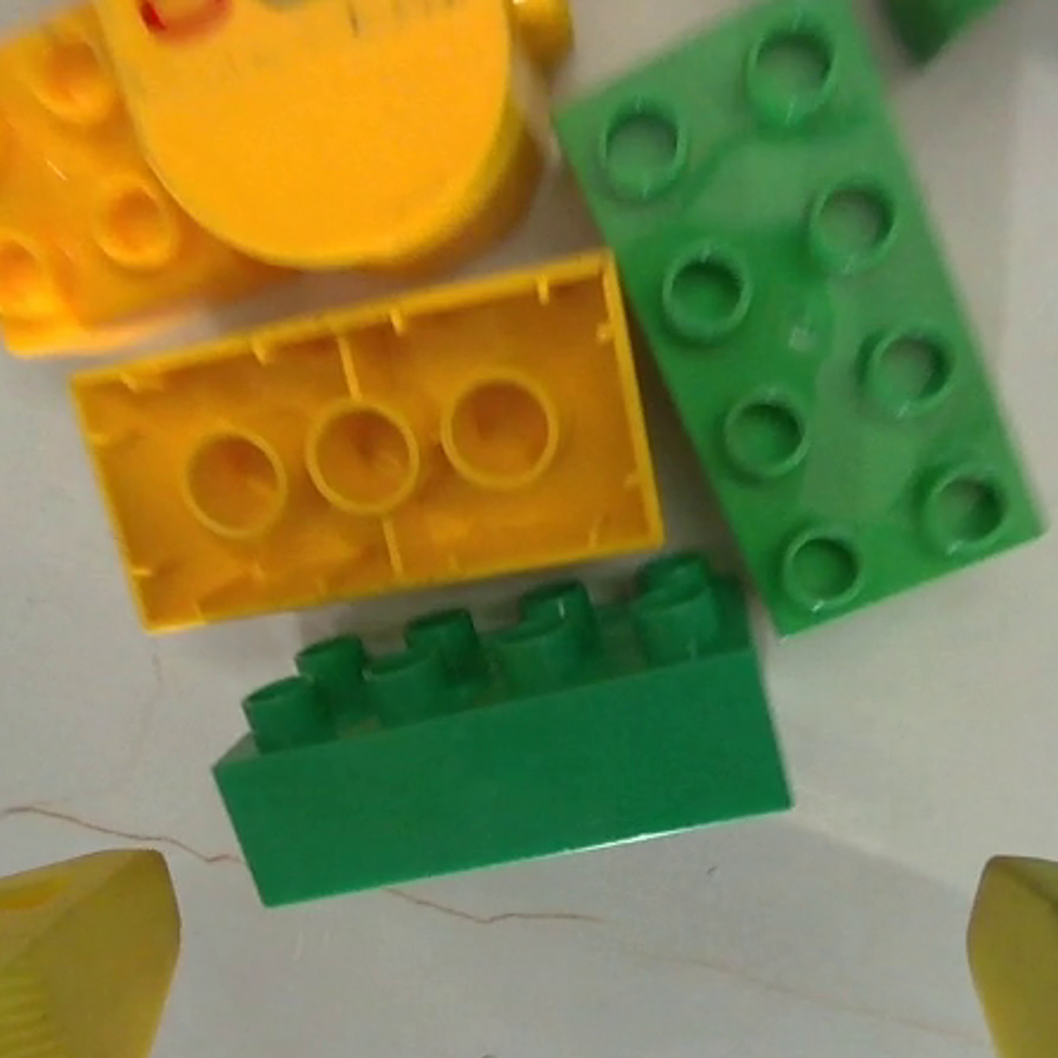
Operator: how far away is the small green studded plastic brick at (744,171) from the camera in this shot
(Unit: centimetres)
Robot: 9.4 centimetres
Operator: How long do you think the green lego at (581,727) is in centimetres?
Robot: 6.2 centimetres
Operator: Camera-to-green lego at (581,727) range in centimetres?
Robot: 9.9 centimetres
